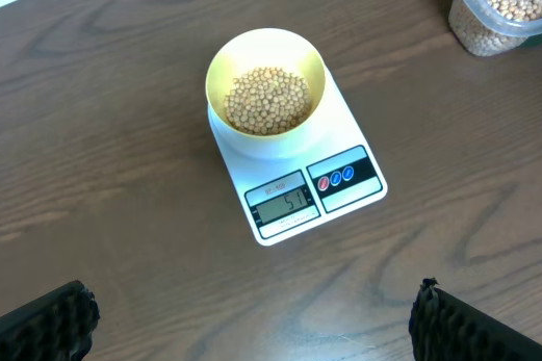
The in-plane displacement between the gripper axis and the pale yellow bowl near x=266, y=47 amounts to 0.011 meters to the right and 0.048 meters up.
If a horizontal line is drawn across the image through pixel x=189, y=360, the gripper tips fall above it.
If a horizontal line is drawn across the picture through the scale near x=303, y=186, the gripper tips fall below it.
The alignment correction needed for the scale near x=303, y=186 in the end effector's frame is 0.050 meters to the right and 0.087 meters down.
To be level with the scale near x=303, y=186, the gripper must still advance 0.256 meters.
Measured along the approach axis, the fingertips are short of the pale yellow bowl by 0.314 meters.
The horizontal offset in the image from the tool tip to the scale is 0.050 meters to the right.
